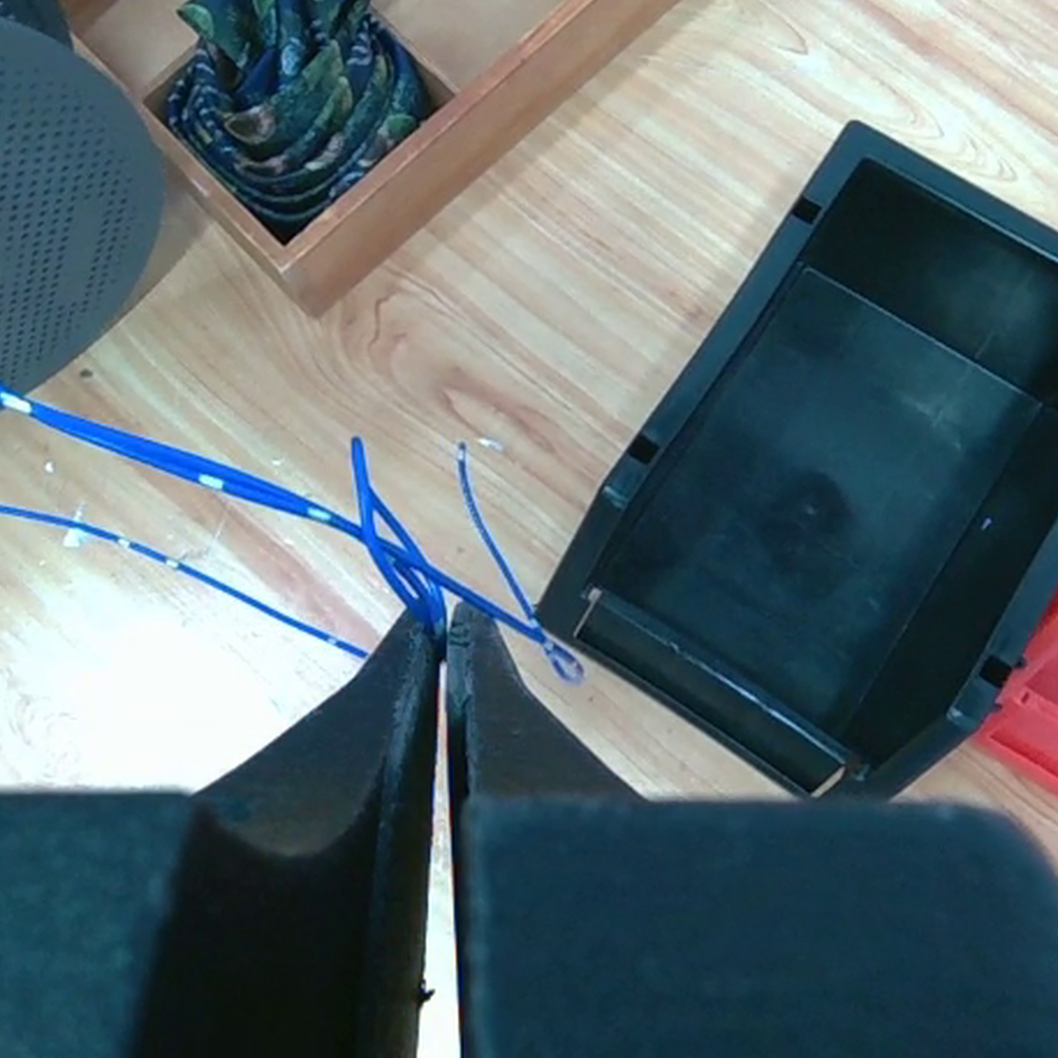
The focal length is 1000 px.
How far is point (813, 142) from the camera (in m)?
0.386
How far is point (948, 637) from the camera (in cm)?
30.4
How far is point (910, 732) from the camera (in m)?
0.282
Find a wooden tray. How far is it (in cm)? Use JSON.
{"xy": [461, 10], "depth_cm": 40.4}
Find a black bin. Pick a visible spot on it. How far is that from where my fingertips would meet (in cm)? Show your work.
Where the fingertips would meet: at (450, 627), depth: about 14.9 cm
Black bin: at (871, 468), depth: about 35.8 cm
Ahead = object depth - fingertip depth = 35.8 - 14.9 = 20.9 cm
Right of the fingertips: about 14.3 cm
Down from the fingertips: about -2.9 cm
Total distance = sqrt(ahead^2 + right^2 + down^2) = sqrt(20.9^2 + 14.3^2 + (-2.9)^2) = 25.5 cm
